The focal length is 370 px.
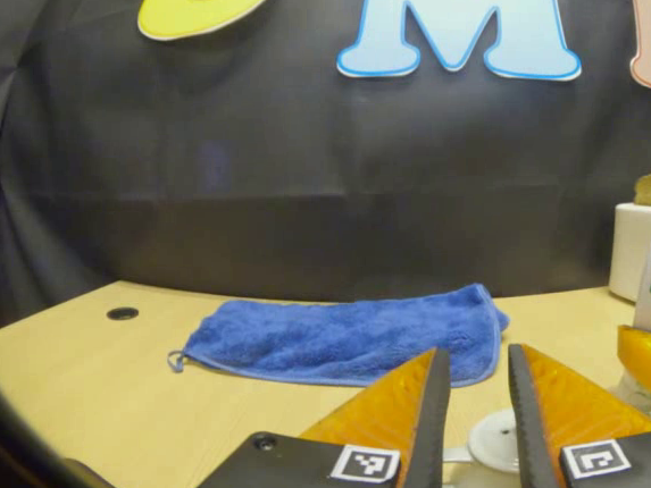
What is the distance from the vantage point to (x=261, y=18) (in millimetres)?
547

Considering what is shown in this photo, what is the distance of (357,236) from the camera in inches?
23.91

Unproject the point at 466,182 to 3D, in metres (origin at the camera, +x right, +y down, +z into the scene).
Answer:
(0.223, -0.112, 0.548)

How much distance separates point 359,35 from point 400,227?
0.373m

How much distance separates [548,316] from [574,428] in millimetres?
500

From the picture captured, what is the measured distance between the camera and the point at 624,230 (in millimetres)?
452

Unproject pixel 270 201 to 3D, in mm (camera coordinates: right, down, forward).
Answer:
(-95, -76, 616)

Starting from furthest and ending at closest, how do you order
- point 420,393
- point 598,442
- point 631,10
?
1. point 631,10
2. point 420,393
3. point 598,442

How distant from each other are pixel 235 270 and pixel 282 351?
29.0 centimetres

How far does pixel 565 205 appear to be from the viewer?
529 millimetres

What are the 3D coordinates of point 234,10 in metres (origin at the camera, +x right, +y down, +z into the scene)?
(-0.211, -0.431, 0.515)

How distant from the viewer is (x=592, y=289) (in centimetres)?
55.4

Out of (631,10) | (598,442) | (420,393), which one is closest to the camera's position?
(598,442)

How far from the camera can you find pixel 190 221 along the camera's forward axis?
2.141 feet

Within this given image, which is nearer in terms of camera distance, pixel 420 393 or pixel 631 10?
pixel 420 393

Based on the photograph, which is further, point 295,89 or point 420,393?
point 295,89

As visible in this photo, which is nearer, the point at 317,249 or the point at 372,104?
the point at 372,104

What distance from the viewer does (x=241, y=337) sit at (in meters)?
0.418

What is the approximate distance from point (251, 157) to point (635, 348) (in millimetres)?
592

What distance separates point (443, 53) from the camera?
19.65 inches

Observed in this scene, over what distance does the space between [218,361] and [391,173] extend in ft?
1.329

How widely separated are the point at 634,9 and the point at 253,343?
93.0cm

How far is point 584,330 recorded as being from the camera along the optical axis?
404 mm
